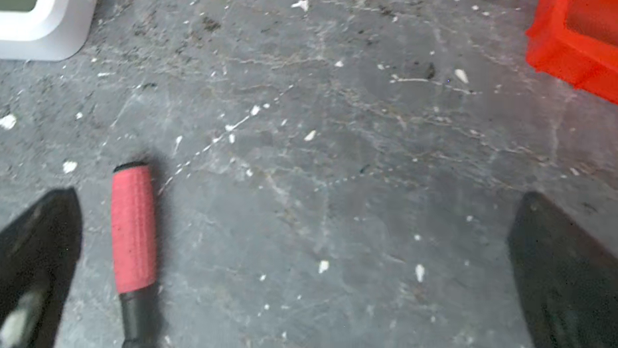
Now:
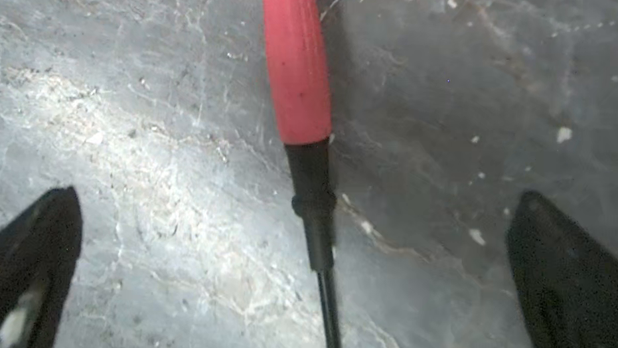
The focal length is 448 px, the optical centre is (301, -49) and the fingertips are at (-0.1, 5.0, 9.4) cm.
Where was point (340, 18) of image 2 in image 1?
[172, 191]
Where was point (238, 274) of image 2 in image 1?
out of view
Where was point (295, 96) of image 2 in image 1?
[125, 256]
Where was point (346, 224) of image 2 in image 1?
out of view
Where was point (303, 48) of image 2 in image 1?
[133, 216]
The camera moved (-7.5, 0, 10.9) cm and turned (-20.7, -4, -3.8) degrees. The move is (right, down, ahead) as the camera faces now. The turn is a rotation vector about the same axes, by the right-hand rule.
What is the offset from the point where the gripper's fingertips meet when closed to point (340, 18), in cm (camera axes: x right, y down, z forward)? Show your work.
Match in image 1: (172, 191)
Lens distortion: small
Without the rotation = (172, 191) rotated by (20.7, 4, 3.8) degrees = (209, 1)
Shift in x = 209 − 340 = -131 px
Pixels from centre = 209 − 301 = -92 px
Depth = (focal length × move right − pixels from centre × move ahead) ÷ shift = (448 × (-7.5) − (-92) × 10.9) ÷ (-131) = (-3360 − (-1002.8)) ÷ (-131) = -2357.2 ÷ (-131) = 18.0 cm
Right of the camera ≈ 1.6 cm
Down from the camera ≈ 2.5 cm
From the fingertips = (right, down, depth) − fingertips = (1.6, 2.5, 18.0) − (-0.1, 5.0, 9.4) = (1.7, -2.5, 8.6) cm
Between the fingers? no
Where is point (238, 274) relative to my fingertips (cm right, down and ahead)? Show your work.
Match in image 1: out of view, so can't triangulate
Depth by eye ≈ 16.5 cm
Right of the camera ≈ -2.3 cm
Down from the camera ≈ 11.2 cm
From the fingertips = (right, down, depth) − fingertips = (-2.3, 11.2, 16.5) − (-0.1, 5.0, 9.4) = (-2.2, 6.2, 7.1) cm
Between the fingers? no
